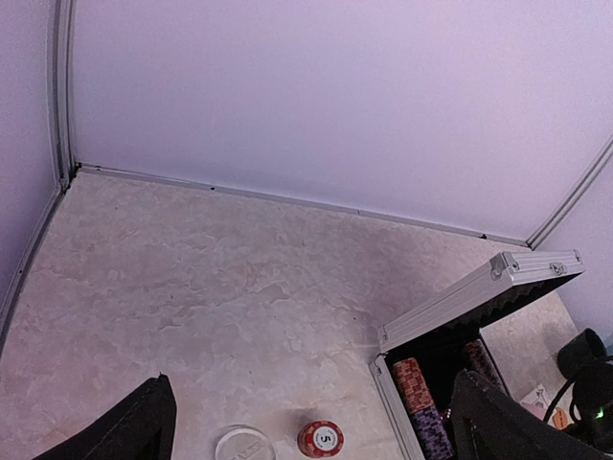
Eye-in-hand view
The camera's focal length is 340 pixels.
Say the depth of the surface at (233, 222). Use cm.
51.4
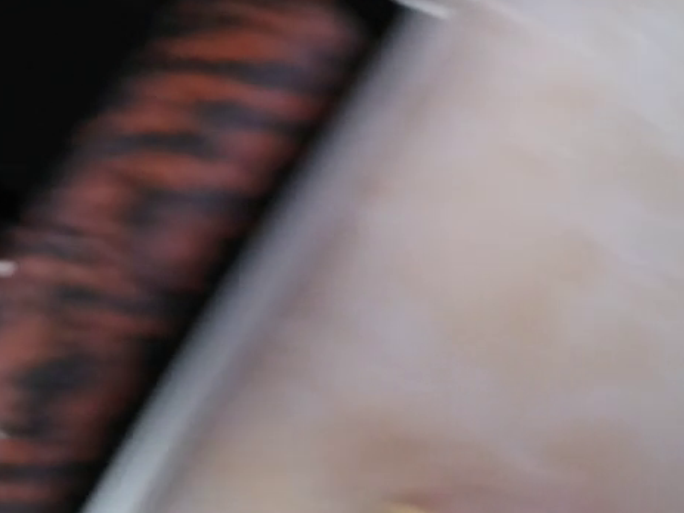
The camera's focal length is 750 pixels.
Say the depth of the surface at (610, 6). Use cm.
19.8
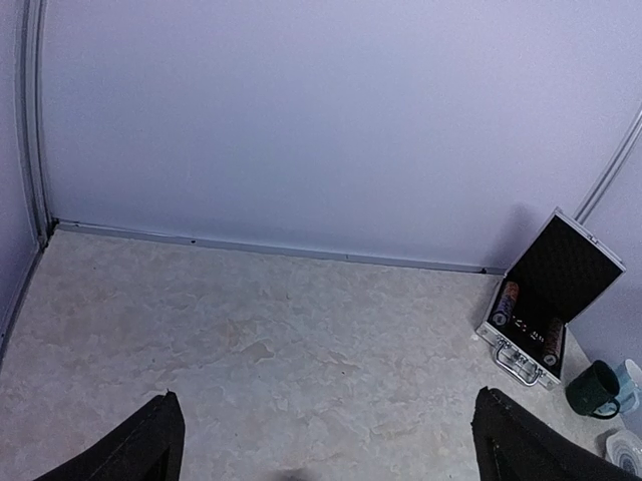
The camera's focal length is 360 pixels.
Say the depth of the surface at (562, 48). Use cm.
46.5
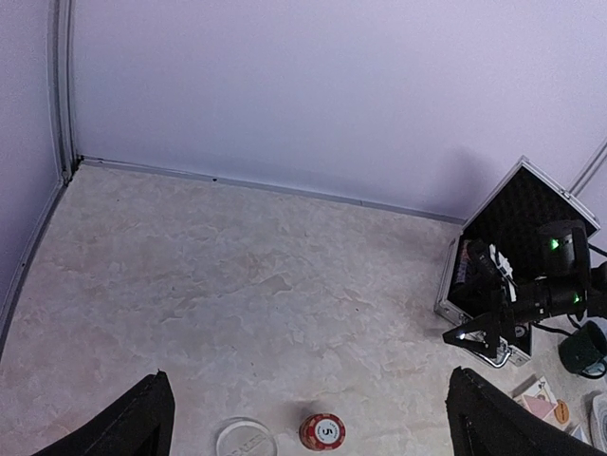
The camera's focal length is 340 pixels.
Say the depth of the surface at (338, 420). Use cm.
30.3
